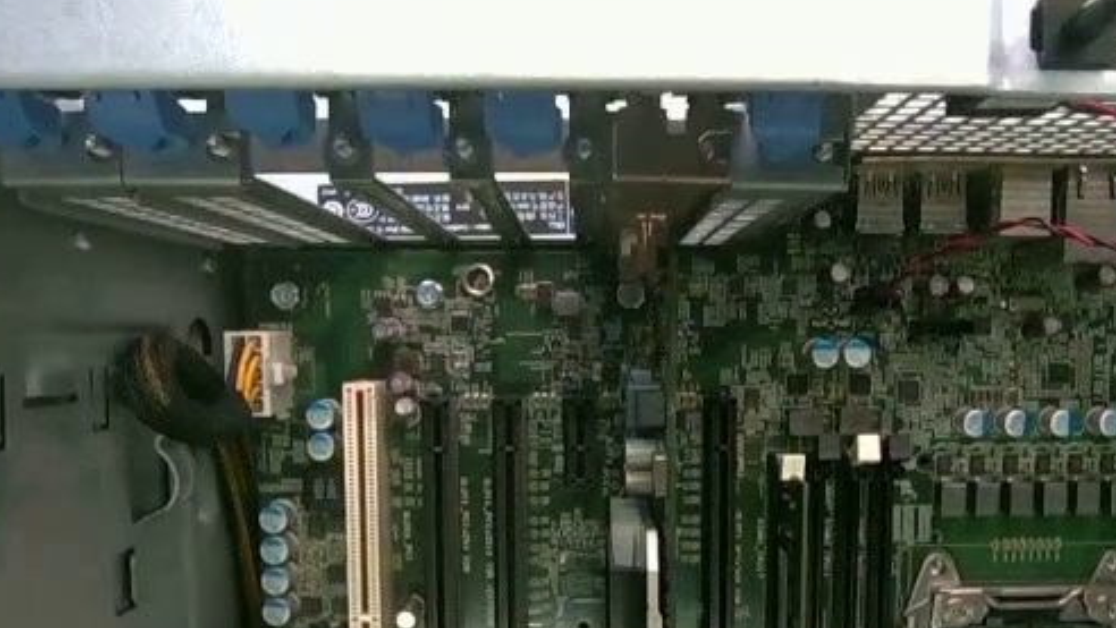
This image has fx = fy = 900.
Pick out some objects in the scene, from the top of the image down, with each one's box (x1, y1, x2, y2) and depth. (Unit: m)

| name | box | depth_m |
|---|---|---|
| blue plastic latch | [225, 91, 315, 147] | 0.139 |
| blue plastic latch | [86, 91, 193, 154] | 0.137 |
| blue plastic latch | [356, 91, 445, 154] | 0.139 |
| blue plastic latch | [483, 91, 563, 156] | 0.141 |
| blue plastic latch | [746, 93, 826, 163] | 0.142 |
| blue capacitor | [304, 397, 340, 433] | 0.254 |
| blue capacitor | [996, 408, 1030, 440] | 0.261 |
| blue capacitor | [955, 408, 989, 440] | 0.262 |
| blue capacitor | [306, 433, 336, 462] | 0.254 |
| blue capacitor | [259, 499, 299, 535] | 0.255 |
| blue capacitor | [261, 565, 295, 596] | 0.255 |

